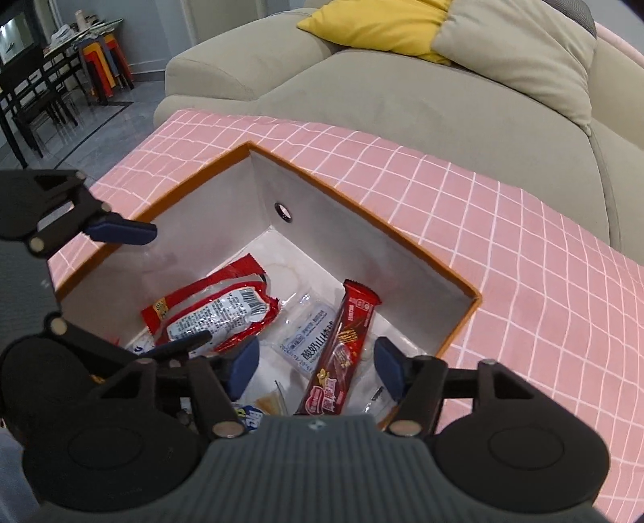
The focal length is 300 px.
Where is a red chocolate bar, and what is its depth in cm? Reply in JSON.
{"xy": [327, 389], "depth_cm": 19.0}
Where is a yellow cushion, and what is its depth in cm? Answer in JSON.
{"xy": [397, 26], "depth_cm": 53.0}
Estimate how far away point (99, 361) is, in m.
0.09
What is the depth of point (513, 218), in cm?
31.0
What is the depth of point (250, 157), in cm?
23.3
